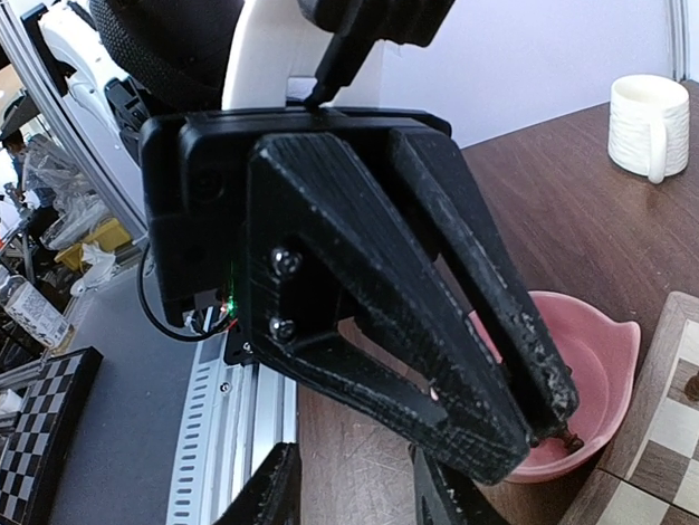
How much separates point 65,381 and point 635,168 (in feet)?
2.470

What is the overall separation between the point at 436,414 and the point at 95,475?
43.0 centimetres

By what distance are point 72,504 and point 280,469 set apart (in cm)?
42.3

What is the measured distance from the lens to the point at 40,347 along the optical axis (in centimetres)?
54.0

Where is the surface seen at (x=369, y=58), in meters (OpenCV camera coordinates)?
(0.006, -0.062, 0.103)

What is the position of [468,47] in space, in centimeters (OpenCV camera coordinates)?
(16.7, -30.2, 45.7)

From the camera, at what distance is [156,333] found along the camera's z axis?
44.9 centimetres

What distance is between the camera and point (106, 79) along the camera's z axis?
0.193 metres

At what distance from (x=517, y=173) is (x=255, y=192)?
404 millimetres

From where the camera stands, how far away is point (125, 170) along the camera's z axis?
521 mm

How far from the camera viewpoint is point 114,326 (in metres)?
0.507

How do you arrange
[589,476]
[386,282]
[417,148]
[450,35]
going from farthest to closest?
[450,35]
[589,476]
[417,148]
[386,282]

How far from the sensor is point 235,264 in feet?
0.337

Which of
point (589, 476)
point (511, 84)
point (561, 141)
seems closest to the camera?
point (589, 476)

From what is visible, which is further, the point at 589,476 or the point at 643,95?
the point at 643,95

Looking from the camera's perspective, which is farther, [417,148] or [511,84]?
[511,84]

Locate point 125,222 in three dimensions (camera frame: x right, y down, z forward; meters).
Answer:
(-0.385, -0.067, 0.573)

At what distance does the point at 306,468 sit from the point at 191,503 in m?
0.111

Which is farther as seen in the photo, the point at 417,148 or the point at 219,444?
the point at 219,444

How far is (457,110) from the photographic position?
516mm

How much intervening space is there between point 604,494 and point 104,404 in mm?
508

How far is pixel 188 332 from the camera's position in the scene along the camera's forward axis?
41.9cm

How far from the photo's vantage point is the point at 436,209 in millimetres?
86
